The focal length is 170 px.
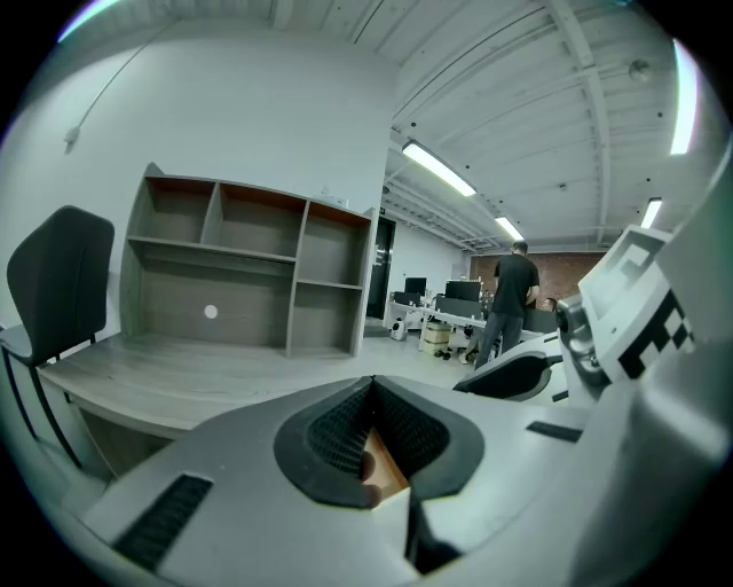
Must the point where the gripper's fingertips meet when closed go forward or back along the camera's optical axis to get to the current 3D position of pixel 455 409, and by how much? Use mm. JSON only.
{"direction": "back", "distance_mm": 53}

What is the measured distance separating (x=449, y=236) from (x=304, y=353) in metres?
4.556

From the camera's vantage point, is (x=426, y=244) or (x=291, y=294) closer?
(x=291, y=294)

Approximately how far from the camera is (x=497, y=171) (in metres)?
1.804

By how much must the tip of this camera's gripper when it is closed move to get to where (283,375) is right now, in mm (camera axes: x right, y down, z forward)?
(-245, 185, 325)

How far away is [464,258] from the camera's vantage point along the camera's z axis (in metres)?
4.796

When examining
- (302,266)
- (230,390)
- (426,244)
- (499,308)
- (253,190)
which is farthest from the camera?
(426,244)

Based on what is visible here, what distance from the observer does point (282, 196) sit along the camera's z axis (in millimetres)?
510

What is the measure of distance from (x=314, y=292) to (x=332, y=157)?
62.0cm

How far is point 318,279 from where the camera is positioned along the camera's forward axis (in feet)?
2.278

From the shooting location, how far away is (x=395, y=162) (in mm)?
2113

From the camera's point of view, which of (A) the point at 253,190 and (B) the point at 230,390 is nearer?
(B) the point at 230,390

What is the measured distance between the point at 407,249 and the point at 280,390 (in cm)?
392.3

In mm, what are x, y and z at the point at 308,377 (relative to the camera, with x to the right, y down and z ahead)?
(-167, 247, 451)

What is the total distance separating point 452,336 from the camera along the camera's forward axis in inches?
154.41

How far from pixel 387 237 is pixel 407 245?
514mm

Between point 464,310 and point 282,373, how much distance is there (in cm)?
244.6

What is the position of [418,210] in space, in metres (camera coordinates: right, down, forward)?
(1.115, -1.762, 3.460)

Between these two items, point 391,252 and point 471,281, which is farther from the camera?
point 391,252

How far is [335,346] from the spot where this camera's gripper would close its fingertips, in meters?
0.678

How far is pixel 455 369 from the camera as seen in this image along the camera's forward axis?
2171 millimetres

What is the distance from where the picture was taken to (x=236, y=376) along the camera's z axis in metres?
0.366

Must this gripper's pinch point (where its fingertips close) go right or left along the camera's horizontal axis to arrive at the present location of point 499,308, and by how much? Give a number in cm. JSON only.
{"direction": "right", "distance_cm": 138.3}

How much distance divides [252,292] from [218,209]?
322 millimetres

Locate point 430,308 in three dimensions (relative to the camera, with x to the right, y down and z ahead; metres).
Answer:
(1.088, 0.300, 2.877)

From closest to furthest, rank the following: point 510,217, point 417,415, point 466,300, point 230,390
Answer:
1. point 417,415
2. point 230,390
3. point 466,300
4. point 510,217

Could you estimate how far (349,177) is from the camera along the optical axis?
713mm
